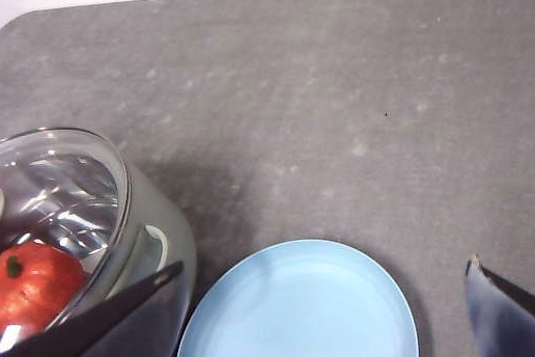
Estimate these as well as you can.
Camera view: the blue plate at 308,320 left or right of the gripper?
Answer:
left
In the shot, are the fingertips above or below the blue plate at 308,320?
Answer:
above
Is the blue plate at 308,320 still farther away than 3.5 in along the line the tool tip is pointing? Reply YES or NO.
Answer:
YES
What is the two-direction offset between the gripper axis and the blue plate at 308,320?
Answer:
left: 0.6 in and down: 7.3 in
